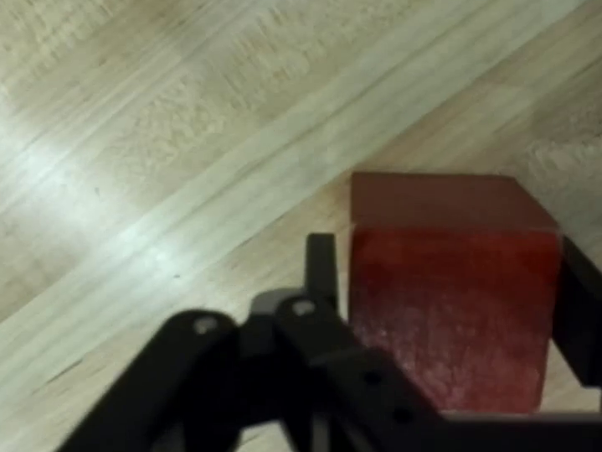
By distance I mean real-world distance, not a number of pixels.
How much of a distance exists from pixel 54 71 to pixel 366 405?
0.503ft

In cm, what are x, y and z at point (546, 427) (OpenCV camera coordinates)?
(3.7, 3.0, 9.2)

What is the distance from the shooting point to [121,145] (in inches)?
7.79

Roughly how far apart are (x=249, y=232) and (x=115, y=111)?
57 mm

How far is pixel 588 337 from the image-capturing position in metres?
0.133

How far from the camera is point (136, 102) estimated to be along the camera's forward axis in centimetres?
19.3

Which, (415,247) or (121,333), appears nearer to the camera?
(415,247)

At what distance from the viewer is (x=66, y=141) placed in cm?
19.9

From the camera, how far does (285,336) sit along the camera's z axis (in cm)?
11.4

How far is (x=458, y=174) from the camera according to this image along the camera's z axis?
0.621ft

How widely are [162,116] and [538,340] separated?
127mm

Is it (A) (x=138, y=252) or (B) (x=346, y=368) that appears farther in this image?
(A) (x=138, y=252)

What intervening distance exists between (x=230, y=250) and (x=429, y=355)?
80 mm

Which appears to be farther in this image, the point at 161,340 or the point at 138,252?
the point at 138,252

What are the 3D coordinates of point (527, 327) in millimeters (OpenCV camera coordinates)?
(55, 25, 148)

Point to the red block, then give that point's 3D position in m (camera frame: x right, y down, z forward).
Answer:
[452,321], at (0.037, 0.023, 0.150)

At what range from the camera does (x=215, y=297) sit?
0.697 feet

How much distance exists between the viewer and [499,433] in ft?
0.296
